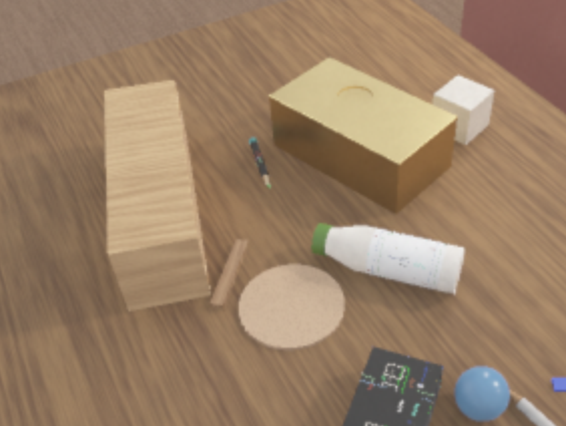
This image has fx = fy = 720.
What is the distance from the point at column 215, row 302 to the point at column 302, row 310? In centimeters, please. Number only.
8

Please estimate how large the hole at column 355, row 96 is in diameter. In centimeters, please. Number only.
4

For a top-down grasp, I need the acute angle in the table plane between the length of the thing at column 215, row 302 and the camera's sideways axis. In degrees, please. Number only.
76

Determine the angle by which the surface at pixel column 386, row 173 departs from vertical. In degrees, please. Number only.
0

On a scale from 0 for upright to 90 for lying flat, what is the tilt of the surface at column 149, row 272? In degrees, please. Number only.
0

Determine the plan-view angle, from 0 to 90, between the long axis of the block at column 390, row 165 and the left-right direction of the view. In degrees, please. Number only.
44

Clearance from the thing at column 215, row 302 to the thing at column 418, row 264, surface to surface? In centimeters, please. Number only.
7

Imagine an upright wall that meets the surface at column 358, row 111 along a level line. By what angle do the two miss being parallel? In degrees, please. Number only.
85

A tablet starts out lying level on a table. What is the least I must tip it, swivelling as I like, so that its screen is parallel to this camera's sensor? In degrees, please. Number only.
46

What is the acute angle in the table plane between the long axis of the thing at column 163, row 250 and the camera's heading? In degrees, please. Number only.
7

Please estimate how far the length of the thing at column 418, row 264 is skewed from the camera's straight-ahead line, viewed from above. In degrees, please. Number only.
64

